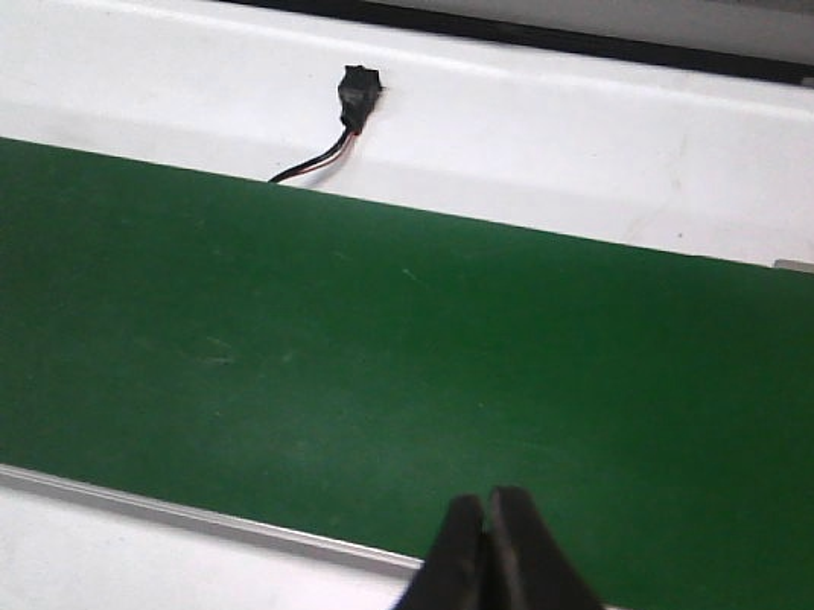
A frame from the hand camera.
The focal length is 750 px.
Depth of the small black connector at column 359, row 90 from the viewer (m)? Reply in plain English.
Its depth is about 0.438 metres.
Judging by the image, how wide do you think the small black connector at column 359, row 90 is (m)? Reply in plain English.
Close to 0.021 metres.
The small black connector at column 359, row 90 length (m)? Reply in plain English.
I make the small black connector at column 359, row 90 about 0.037 metres.
